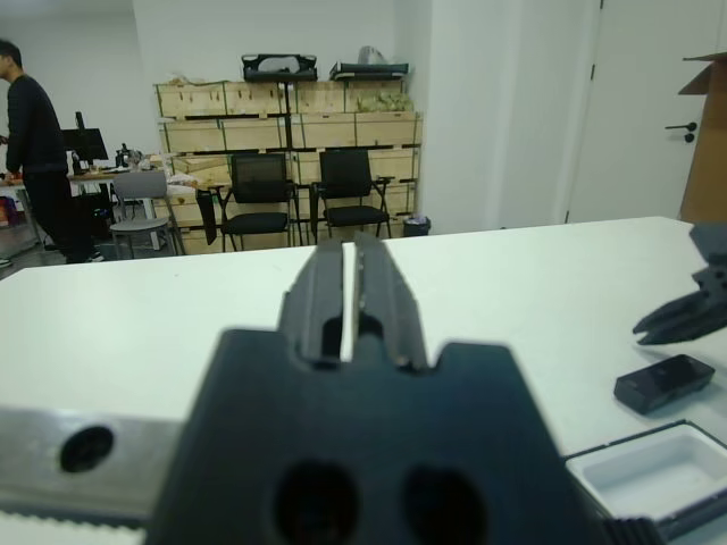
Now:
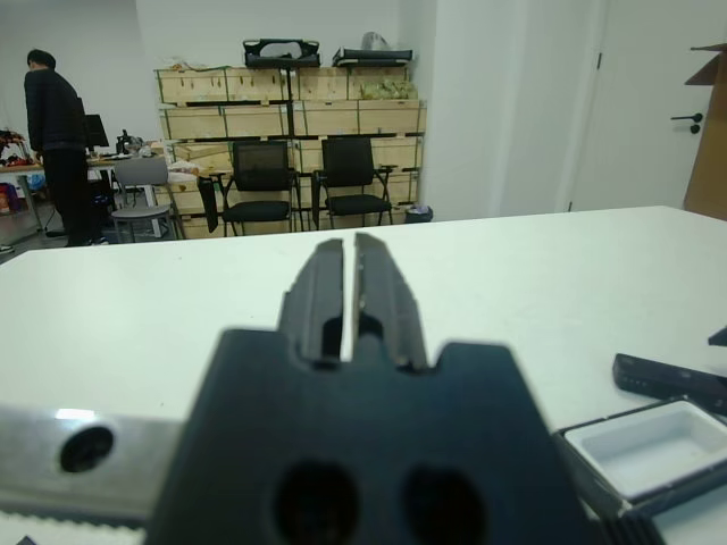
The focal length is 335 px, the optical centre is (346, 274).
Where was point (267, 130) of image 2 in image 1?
[265, 142]
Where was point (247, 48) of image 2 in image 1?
[245, 62]
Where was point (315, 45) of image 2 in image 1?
[312, 60]
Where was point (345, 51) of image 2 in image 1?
[342, 65]
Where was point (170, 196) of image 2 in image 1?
[169, 209]
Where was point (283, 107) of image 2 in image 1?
[281, 120]
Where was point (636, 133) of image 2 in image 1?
[631, 143]
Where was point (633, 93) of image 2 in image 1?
[626, 104]
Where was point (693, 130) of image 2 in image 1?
[687, 138]
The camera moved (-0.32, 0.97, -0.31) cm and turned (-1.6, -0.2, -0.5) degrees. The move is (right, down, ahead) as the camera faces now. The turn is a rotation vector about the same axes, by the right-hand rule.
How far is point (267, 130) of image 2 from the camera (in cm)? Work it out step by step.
Match in image 1: (265, 142)
Lens distortion: small
Corrected for the turn = (265, 142) rotated by (1.6, 0.2, 0.5) degrees = (267, 130)
Parallax in x = 267 − 267 = 0 px, too small to triangulate
Depth ≈ 306.4 cm
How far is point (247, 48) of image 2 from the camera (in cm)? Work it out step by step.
Match in image 1: (245, 62)
Lens distortion: small
Corrected for the turn = (245, 62) rotated by (1.6, 0.2, 0.5) degrees = (246, 48)
Parallax in x = 246 − 247 = -1 px, too small to triangulate
Depth ≈ 286.7 cm
